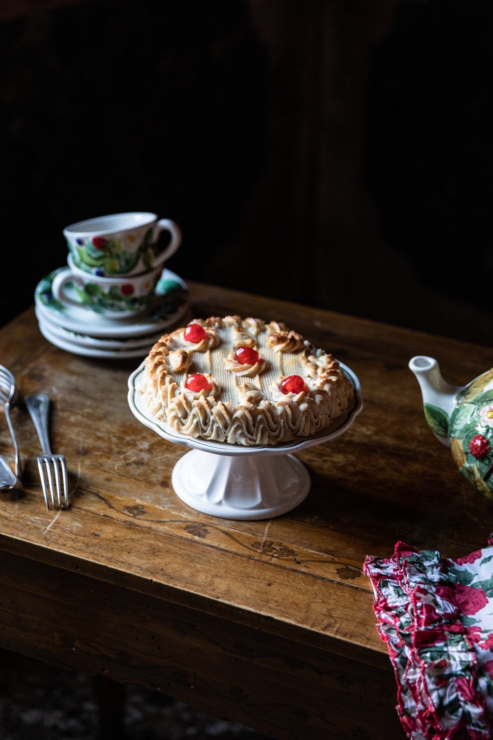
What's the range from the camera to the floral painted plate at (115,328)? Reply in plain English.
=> About 132.4 centimetres from the camera.
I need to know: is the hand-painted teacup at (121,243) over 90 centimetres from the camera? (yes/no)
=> yes
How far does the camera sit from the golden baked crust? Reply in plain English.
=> Depth: 104.8 centimetres.
